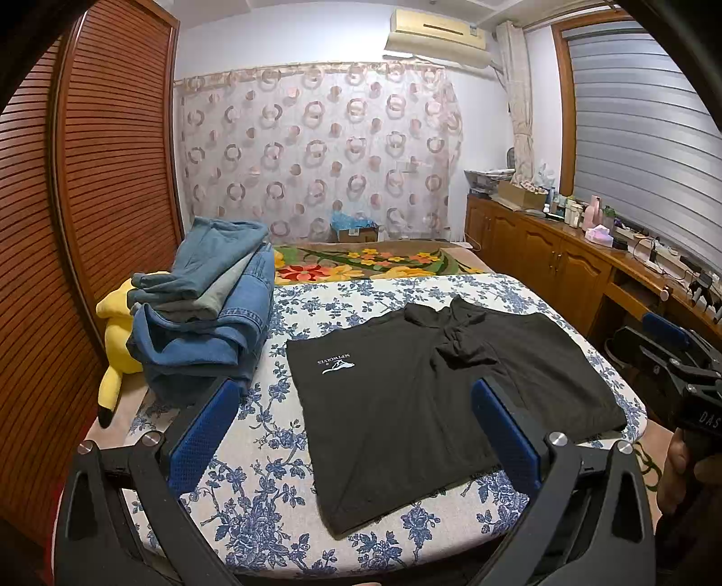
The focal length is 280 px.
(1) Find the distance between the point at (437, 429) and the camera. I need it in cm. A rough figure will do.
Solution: 25 cm
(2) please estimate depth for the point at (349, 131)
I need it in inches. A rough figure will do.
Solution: 71 in
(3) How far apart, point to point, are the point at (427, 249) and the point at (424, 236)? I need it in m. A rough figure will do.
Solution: 0.77 m
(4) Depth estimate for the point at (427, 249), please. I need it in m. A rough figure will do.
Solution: 1.51 m
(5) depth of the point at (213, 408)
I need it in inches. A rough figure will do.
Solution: 3 in
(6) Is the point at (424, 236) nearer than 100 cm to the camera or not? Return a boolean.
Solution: false
